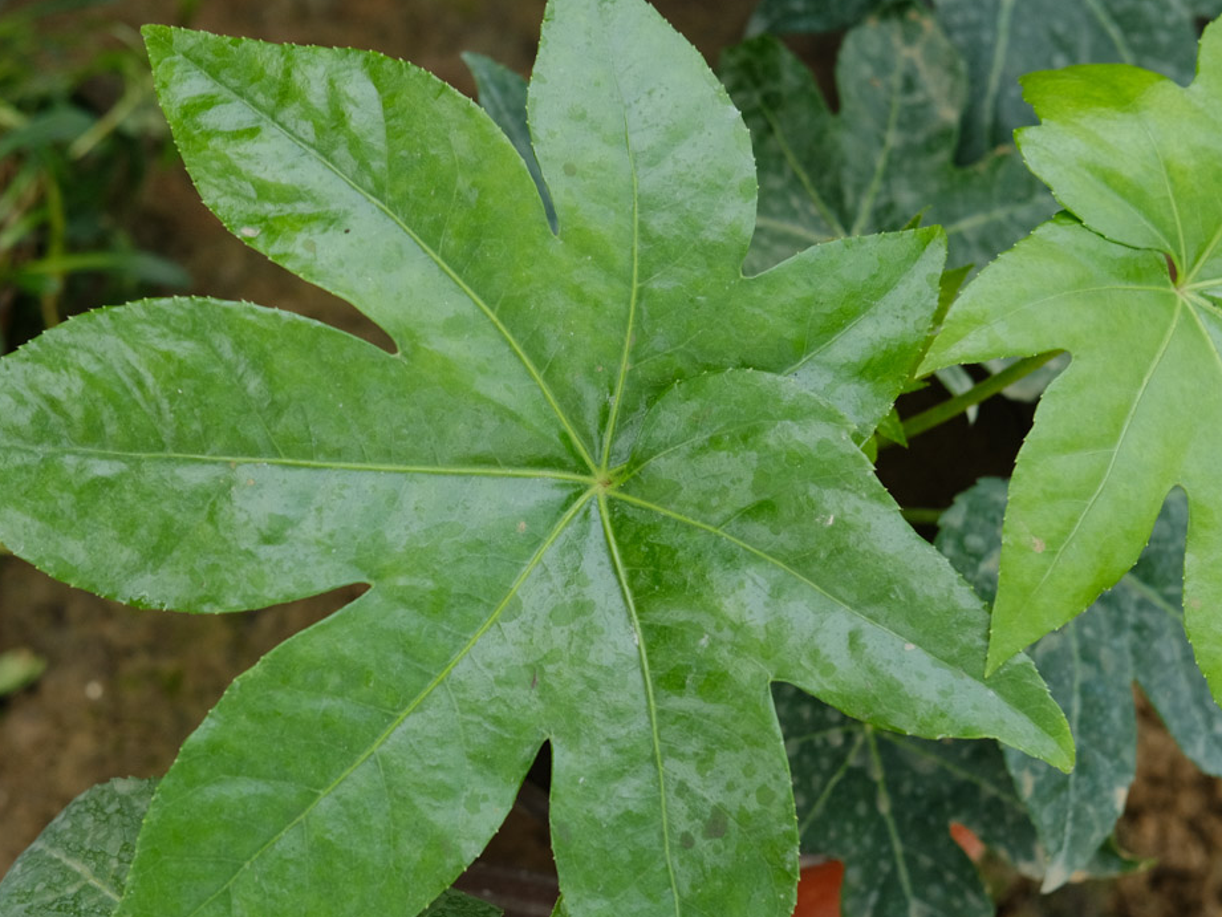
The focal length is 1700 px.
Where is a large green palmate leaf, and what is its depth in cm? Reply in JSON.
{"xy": [491, 519], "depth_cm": 35.1}
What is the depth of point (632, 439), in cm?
35.7
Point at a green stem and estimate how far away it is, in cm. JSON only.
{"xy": [977, 394], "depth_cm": 41.9}
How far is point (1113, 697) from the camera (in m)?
0.437
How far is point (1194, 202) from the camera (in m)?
0.365
